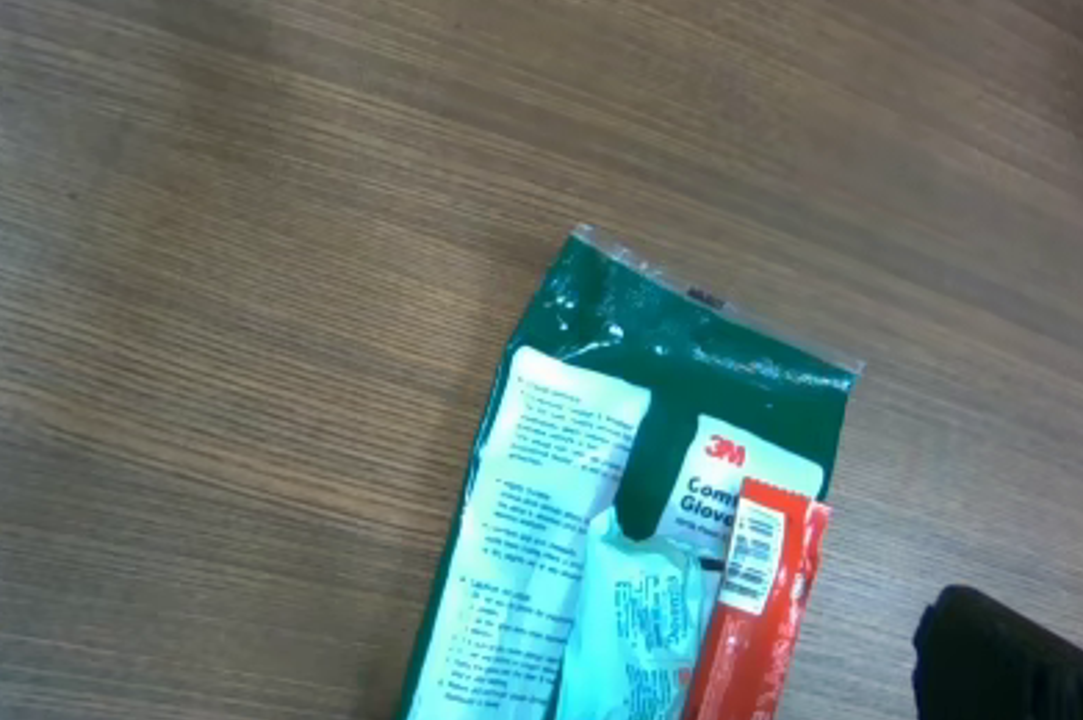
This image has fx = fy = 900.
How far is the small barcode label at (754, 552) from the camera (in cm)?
27.4
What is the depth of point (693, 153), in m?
0.339
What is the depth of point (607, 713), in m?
0.276
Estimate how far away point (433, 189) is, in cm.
31.0
